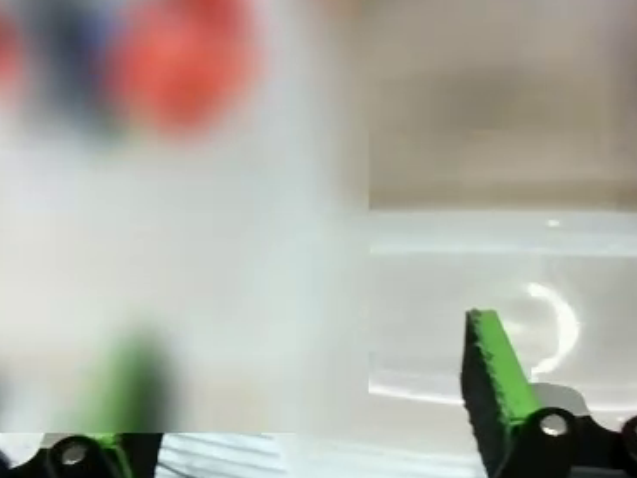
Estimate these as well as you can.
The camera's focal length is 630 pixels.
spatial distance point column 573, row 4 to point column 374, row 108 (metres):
0.15
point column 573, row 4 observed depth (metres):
0.35
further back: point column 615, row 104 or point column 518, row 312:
point column 518, row 312
